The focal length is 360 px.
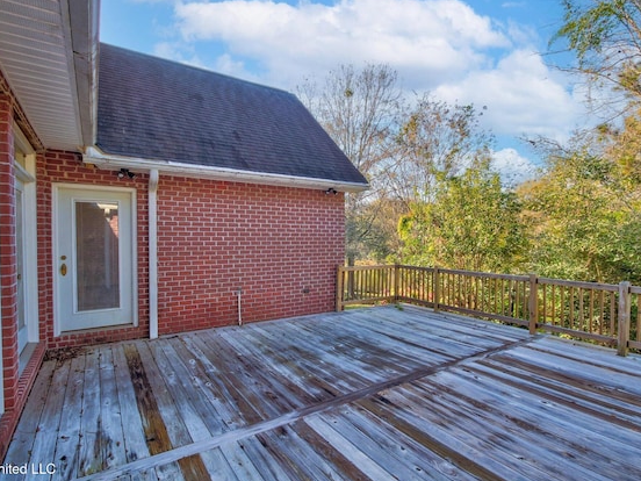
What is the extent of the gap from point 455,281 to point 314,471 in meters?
5.14

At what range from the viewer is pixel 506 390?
321cm

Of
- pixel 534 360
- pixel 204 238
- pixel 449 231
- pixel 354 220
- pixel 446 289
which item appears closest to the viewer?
pixel 534 360

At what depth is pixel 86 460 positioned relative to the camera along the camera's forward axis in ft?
7.26

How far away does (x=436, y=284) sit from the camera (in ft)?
21.0

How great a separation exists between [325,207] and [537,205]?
13.8ft

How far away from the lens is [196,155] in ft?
16.9

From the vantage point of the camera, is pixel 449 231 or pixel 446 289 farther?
pixel 449 231

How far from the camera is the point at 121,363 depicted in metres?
3.93

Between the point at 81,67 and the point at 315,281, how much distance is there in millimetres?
4720

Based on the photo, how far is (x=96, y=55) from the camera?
2196mm

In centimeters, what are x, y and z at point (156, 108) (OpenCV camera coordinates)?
(-257, -207, 570)

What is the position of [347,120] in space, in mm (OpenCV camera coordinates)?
(998, -4356, 13087)

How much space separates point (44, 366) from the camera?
3.80 metres

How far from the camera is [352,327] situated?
548 centimetres

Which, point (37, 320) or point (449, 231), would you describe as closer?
point (37, 320)

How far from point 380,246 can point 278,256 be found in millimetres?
7819

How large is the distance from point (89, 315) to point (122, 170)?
6.32 ft

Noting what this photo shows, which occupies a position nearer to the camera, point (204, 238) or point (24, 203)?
point (24, 203)

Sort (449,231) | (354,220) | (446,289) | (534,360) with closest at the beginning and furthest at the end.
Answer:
(534,360)
(446,289)
(449,231)
(354,220)

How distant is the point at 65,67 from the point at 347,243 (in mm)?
11585

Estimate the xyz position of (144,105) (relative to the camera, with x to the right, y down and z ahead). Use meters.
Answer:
(-2.72, -2.10, 5.64)

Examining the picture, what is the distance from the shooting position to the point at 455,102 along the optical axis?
1065 centimetres
